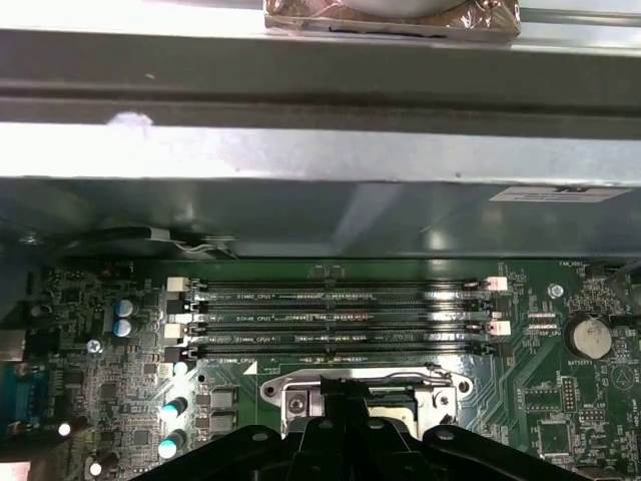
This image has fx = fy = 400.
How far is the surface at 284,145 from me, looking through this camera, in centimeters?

5.1 cm

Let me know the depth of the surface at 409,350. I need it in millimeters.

195 mm

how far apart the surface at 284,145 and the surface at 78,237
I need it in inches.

4.7 in

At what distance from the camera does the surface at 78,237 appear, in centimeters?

13.9 cm

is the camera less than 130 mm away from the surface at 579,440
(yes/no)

no

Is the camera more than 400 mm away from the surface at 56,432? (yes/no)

no

